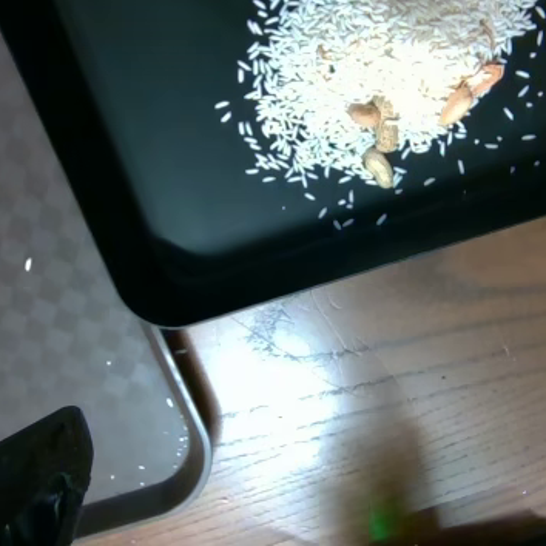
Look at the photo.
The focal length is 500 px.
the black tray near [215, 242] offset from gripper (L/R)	Left: 5.2 cm
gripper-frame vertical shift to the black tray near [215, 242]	Down: 2.5 cm
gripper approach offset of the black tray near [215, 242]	16.7 cm
